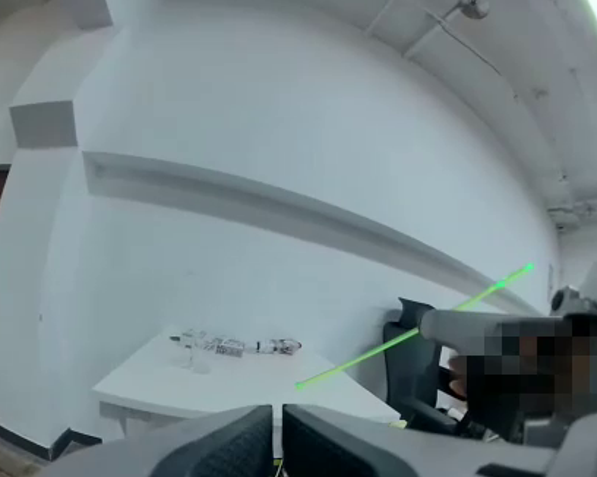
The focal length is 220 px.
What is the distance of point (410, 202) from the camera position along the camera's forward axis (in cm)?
124.0

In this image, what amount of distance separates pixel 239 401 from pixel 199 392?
4.05 inches

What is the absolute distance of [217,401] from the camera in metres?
0.401

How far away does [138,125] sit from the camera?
822 mm

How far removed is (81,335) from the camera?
68.0 centimetres

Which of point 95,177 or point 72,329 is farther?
point 95,177

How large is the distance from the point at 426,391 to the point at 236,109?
179.7 cm

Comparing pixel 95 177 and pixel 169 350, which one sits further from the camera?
pixel 95 177

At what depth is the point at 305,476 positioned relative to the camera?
6.1cm

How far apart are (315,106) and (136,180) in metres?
0.963

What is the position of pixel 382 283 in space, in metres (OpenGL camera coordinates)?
(0.504, -0.250, -1.268)

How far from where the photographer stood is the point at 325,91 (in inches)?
46.50

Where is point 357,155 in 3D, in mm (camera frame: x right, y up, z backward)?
(308, 436, -1161)

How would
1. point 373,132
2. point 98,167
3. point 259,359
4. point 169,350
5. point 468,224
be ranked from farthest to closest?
point 468,224
point 373,132
point 98,167
point 259,359
point 169,350

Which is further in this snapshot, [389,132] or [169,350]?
[389,132]

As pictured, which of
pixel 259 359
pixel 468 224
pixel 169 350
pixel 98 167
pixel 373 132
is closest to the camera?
pixel 169 350

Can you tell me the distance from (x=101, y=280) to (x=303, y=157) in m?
1.102

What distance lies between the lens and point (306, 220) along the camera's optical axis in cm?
116.7

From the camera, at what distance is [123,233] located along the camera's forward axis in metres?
0.856

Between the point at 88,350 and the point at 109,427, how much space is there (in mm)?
667

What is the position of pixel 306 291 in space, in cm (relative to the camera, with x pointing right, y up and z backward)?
(4.4, -26.8, -109.6)

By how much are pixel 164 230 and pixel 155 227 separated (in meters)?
0.045

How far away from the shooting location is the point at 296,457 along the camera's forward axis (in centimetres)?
6.9
